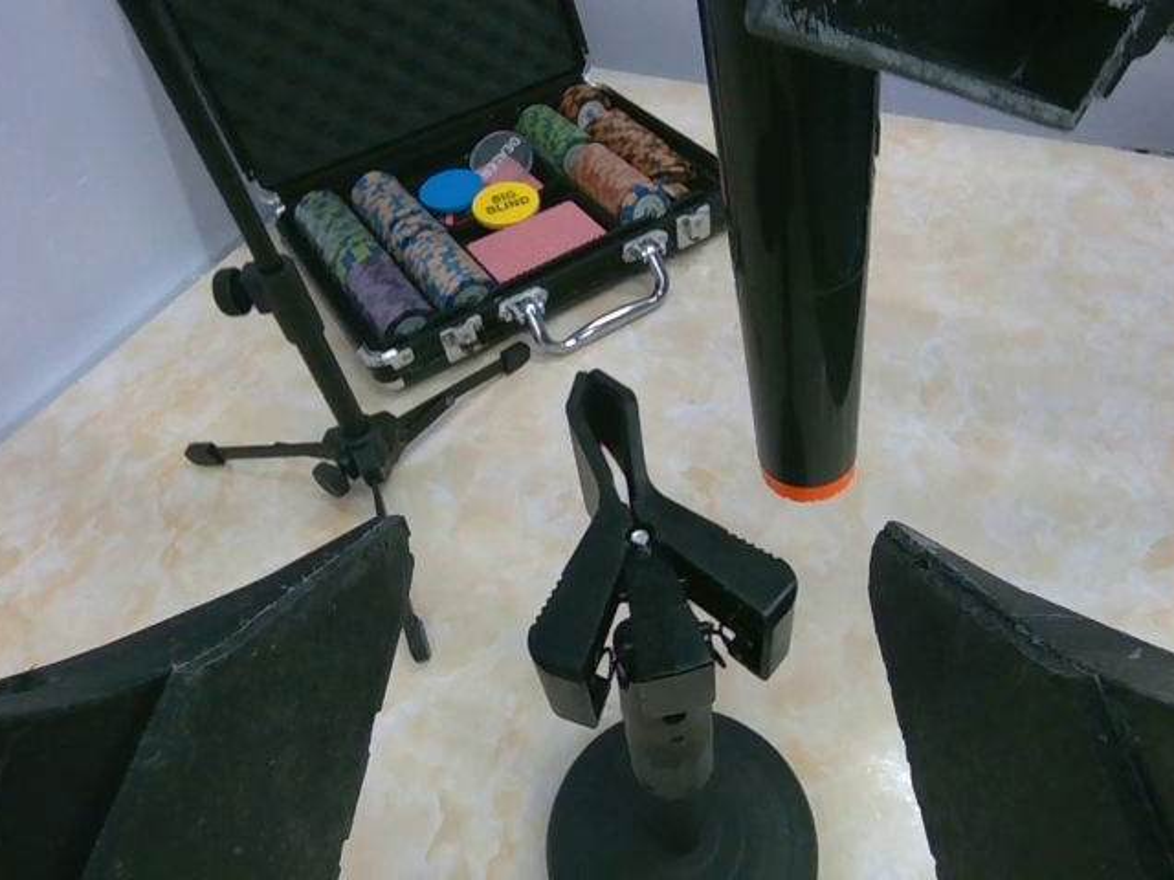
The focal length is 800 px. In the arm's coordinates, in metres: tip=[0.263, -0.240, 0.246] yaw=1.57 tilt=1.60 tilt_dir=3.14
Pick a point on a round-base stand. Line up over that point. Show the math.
Round-base stand: pixel (734, 833)
Spot straight below the gripper: (633, 557)
Error right in the image ≈ 0.018 m
Error up in the image ≈ 0.008 m (measured parallel to the ground, though from here the point appears below the landing spot)
Image right, in the arm's axes = (cos(yaw), sin(yaw)) = (cos(1.57), sin(1.57)) = (0.001, 1.000)
Image up, in the arm's axes = (-sin(yaw), cos(yaw)) = (-1.000, 0.001)
Move = error right · image right + error up · image up = 0.018 · (0.001, 1.000) + 0.008 · (-1.000, 0.001) = (-0.008, 0.018) m
Target = tip + move = (0.263, -0.240) + (-0.008, 0.018) = (0.255, -0.222) m
Length of the move = √((-0.008)² + 0.018²) = 0.01970 m
Already lined up (within 0.02 m)? 0.01970 < 0.02, so yes
